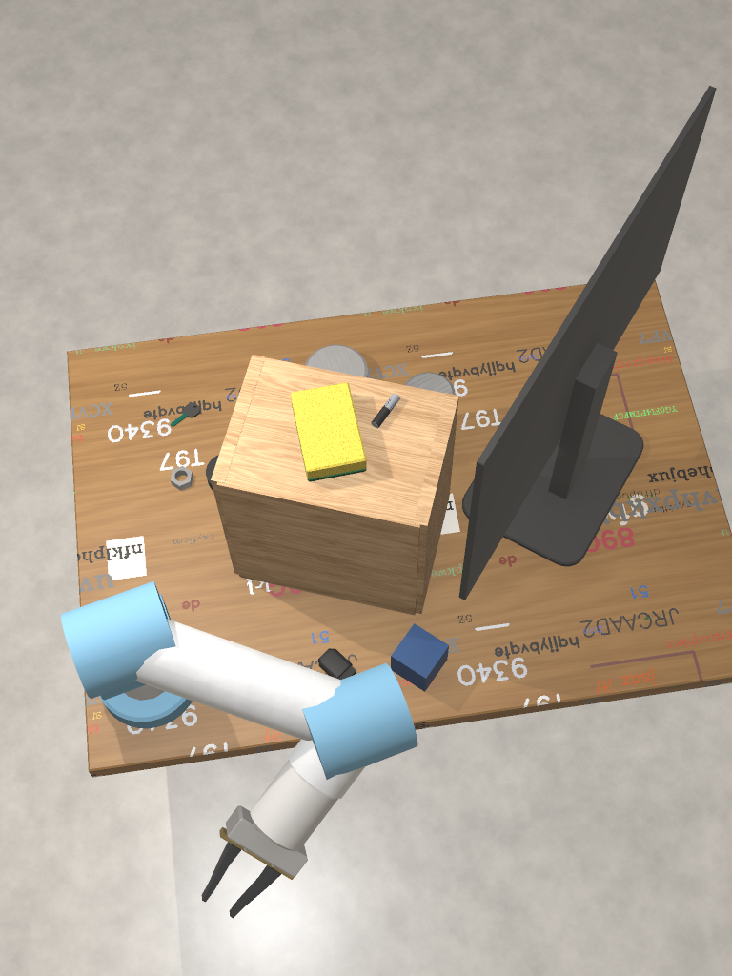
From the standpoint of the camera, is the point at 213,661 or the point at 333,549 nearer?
the point at 213,661

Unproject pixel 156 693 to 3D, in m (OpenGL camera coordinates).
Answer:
(-0.243, -0.239, -1.534)

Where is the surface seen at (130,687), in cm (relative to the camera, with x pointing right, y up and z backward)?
(-26.0, -22.0, -145.7)

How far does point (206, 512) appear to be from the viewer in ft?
5.542

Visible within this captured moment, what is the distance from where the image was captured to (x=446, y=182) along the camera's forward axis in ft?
8.842

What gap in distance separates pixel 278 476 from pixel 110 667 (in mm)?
278

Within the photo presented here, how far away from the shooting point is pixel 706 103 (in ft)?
4.553

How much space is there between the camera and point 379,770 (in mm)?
2145

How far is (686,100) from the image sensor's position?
2.786 meters

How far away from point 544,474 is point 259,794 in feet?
2.566

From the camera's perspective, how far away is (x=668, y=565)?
164.7 centimetres

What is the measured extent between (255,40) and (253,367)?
5.348 ft

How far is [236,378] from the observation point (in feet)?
5.838

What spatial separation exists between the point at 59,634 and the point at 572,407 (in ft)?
3.710

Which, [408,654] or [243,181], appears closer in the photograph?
[408,654]

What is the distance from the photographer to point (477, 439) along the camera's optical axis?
5.682ft

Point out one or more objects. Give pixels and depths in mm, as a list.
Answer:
- block (419, 657): 1545 mm
- battery (385, 410): 1450 mm

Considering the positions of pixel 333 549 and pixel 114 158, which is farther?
pixel 114 158
